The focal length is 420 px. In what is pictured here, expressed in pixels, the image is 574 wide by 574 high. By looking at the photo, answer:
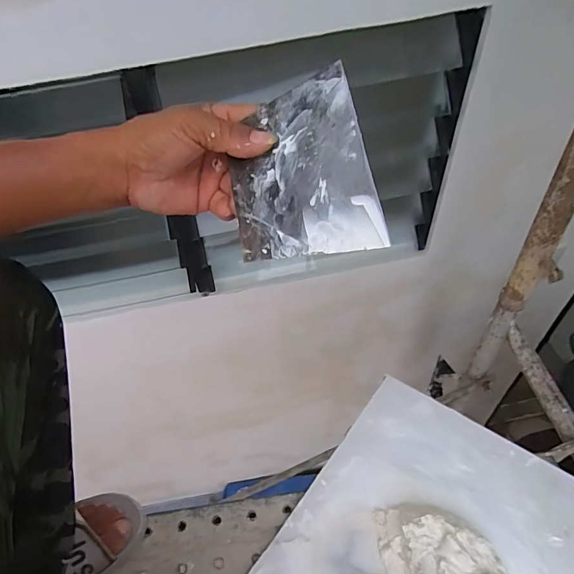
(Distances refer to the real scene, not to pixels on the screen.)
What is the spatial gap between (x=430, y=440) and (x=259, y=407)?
1165 mm

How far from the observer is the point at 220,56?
2.386 feet

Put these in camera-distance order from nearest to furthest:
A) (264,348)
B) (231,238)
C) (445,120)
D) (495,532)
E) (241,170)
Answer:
(241,170)
(495,532)
(445,120)
(231,238)
(264,348)

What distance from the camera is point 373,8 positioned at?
0.731 meters

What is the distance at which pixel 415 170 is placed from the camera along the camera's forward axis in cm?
103.4

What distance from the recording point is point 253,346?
1.382m

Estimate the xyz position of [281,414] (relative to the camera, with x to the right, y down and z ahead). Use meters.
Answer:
(-0.025, 0.539, 1.736)

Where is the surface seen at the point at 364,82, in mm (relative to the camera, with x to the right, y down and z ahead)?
(142, -377, 831)

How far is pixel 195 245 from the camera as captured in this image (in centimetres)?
99.2

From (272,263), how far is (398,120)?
0.481 m

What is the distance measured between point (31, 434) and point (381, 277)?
3.256ft

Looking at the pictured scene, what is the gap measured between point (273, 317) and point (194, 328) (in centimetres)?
24.1

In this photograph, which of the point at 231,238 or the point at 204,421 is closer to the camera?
the point at 231,238

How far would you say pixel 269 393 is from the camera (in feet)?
5.452

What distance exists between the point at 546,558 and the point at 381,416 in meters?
0.261

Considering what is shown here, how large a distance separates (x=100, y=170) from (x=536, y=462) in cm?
65.1

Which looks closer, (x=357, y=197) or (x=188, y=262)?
(x=357, y=197)

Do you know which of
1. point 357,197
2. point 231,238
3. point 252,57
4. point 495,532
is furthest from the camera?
point 231,238

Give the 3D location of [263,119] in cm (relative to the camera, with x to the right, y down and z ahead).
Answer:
(-1.8, -12.5, 33.1)

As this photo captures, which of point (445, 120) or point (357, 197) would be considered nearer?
point (357, 197)

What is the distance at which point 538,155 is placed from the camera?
3.712 feet

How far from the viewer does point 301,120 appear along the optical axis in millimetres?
320

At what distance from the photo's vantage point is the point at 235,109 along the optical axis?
0.335 m
